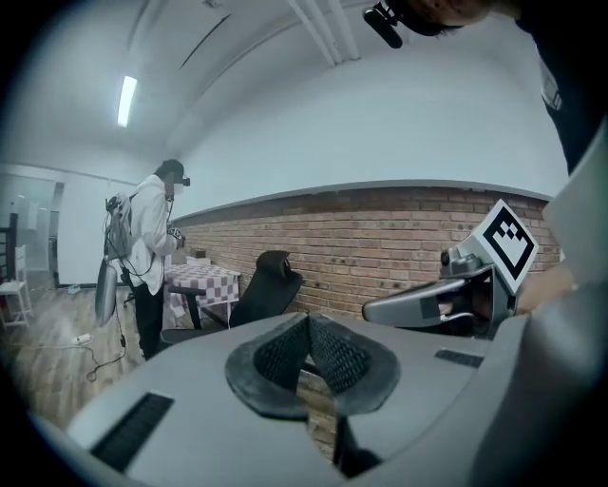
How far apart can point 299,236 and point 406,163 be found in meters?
0.83

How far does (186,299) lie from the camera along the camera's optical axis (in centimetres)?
73.9

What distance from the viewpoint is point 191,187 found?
1.81 meters

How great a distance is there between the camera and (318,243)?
3.263ft

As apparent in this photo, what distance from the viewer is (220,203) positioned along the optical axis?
134.9 centimetres

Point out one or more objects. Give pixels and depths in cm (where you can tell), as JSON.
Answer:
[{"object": "checked cloth", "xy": [199, 280], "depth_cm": 94.4}, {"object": "person", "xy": [150, 248]}]

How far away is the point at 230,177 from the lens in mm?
1302

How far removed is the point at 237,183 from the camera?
4.046ft

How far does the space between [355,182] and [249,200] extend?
876mm

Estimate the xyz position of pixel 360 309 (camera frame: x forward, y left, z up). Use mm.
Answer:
(839, -351, -437)

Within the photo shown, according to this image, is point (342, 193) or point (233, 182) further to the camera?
point (233, 182)

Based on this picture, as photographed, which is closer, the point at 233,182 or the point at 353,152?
the point at 353,152

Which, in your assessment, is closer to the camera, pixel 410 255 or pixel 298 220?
pixel 410 255

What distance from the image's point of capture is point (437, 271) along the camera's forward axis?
2.134 feet

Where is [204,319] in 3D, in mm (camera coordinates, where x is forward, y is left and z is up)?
(1560, 1362, -1046)

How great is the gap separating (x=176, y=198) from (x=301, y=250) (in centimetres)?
291.7

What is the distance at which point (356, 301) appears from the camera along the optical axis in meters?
0.86

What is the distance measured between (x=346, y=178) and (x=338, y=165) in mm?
107
